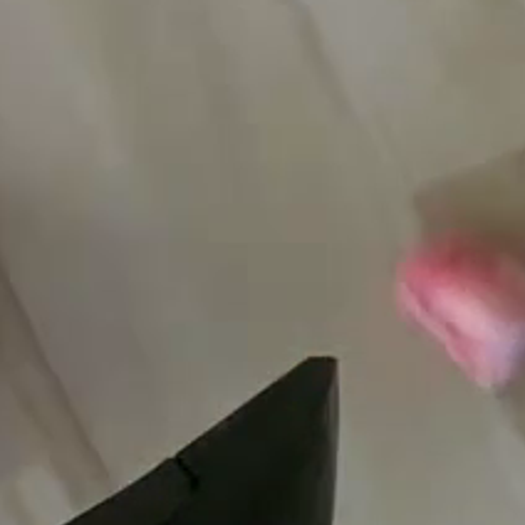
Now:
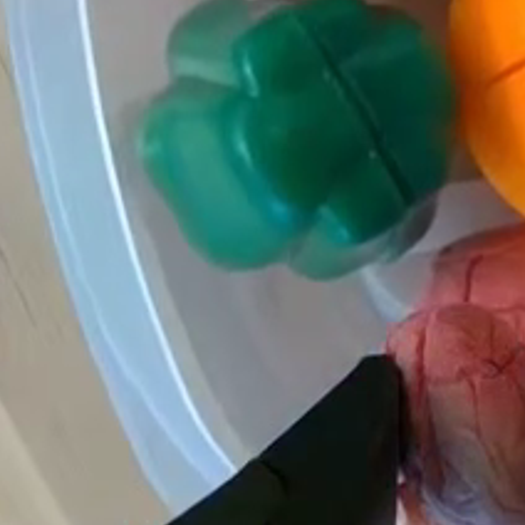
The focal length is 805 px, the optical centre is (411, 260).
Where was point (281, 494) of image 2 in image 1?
on the gripper
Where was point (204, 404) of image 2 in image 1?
out of view
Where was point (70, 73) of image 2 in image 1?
out of view
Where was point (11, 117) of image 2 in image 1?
out of view
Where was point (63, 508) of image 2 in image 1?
out of view
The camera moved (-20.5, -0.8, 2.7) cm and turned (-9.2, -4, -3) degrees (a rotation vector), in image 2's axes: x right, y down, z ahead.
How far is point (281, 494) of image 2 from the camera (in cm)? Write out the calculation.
Match in image 1: it moves with the camera, so can't triangulate
Depth ≈ 6.7 cm
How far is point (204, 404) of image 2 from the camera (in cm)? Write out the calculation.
Match in image 1: out of view, so can't triangulate
Depth ≈ 17.3 cm
